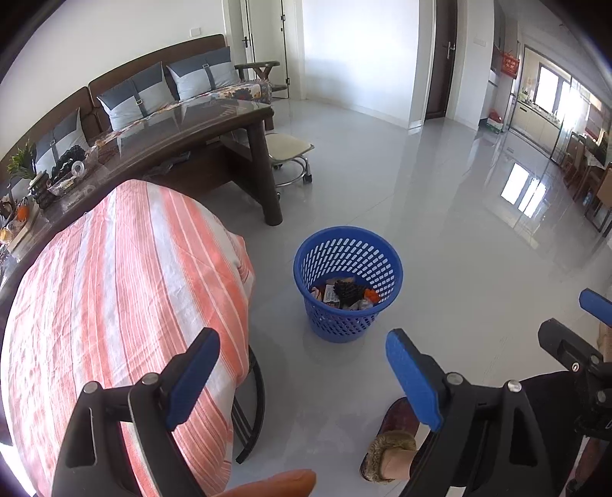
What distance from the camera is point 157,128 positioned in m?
0.646

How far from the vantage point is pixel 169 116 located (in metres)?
0.745

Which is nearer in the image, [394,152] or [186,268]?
[186,268]

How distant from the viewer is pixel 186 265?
0.836 feet

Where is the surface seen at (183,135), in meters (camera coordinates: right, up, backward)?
(-0.333, 0.361, -0.523)

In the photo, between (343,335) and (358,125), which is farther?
(358,125)

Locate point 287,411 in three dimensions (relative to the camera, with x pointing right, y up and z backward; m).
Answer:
(-0.039, -0.399, -0.546)

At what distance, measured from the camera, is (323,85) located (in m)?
2.089

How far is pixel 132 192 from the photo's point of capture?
0.380 metres

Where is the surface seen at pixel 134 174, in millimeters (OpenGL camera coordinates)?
(-428, 230, -456)

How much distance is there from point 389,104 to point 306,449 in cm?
246.3

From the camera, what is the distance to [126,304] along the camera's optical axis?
0.763ft

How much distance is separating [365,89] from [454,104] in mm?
1420

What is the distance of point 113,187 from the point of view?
429 mm

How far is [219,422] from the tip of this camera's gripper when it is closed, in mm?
129

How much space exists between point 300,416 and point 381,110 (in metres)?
2.406

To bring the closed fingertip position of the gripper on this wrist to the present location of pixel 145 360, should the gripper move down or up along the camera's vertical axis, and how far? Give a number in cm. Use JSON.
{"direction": "down", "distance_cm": 6.4}

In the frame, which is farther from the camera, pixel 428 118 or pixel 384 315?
pixel 428 118

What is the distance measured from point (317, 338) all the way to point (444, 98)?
10.441 ft

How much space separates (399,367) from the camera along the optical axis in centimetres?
9.2

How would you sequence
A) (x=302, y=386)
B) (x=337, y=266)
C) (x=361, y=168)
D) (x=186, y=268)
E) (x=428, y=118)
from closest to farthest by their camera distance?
1. (x=186, y=268)
2. (x=302, y=386)
3. (x=337, y=266)
4. (x=361, y=168)
5. (x=428, y=118)

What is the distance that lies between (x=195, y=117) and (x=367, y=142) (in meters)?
1.267

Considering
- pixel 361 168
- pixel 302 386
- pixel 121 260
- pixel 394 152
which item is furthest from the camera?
pixel 394 152

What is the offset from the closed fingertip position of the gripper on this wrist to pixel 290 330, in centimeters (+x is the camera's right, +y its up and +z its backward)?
(-3.3, -16.7, -56.1)

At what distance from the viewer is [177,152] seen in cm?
51.2

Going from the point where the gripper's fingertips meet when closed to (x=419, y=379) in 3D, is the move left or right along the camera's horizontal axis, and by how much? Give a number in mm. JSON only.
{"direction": "right", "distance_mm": 44}

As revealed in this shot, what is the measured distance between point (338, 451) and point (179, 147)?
91.1 centimetres
